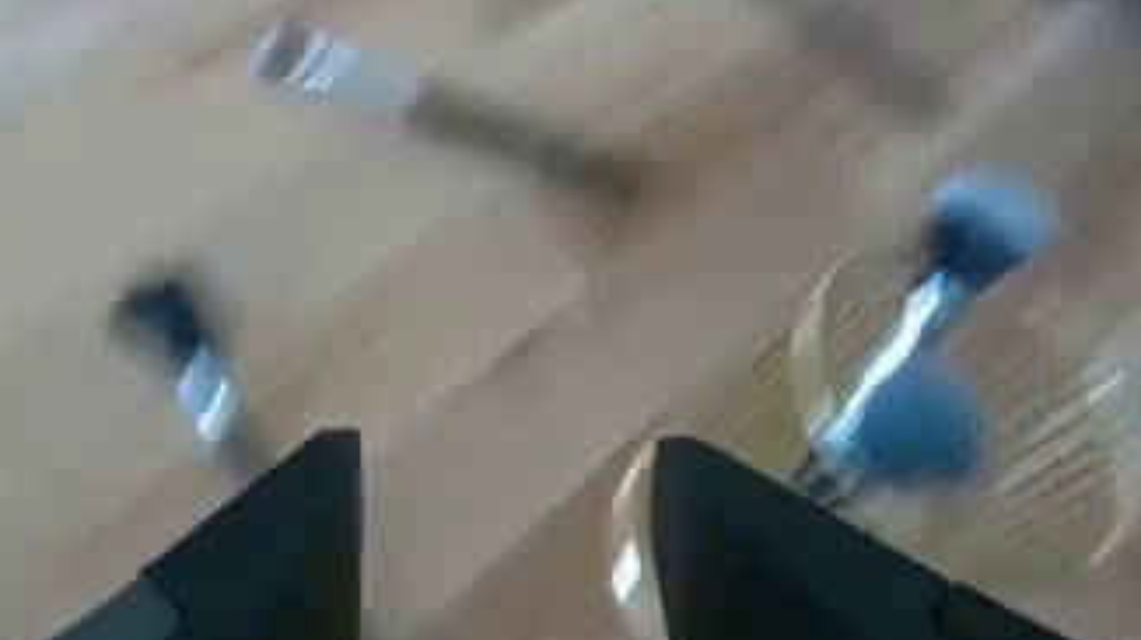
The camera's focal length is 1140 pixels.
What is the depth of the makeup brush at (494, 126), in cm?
38.8
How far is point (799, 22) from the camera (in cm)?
46.0
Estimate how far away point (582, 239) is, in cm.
37.0
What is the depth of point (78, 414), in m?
0.29
